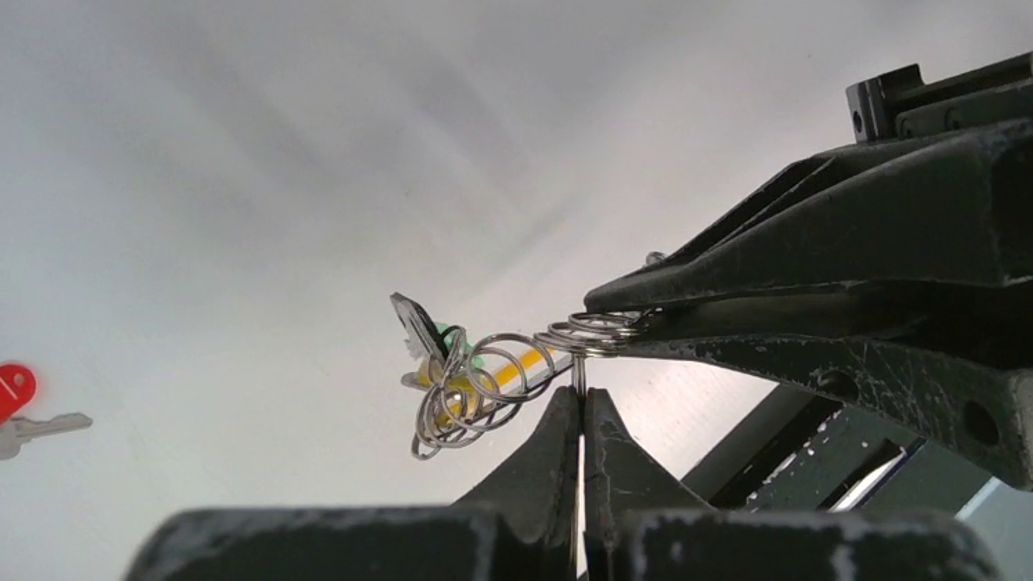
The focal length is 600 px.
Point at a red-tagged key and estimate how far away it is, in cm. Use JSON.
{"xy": [18, 381], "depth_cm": 29.0}
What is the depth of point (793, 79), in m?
0.351
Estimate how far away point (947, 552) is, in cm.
3.2
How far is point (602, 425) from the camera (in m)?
0.113
